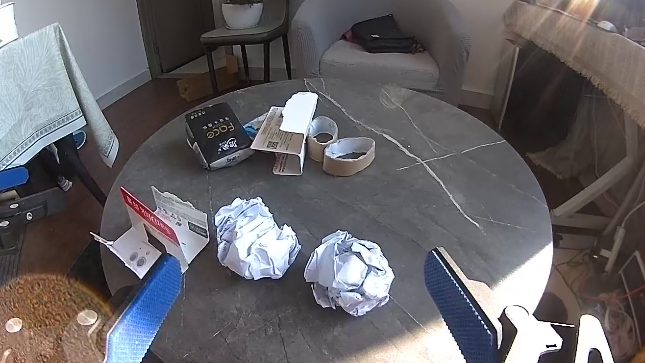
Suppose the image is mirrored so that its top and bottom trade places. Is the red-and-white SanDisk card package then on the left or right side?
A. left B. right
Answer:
A.
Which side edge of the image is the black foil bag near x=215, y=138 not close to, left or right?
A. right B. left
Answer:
A.
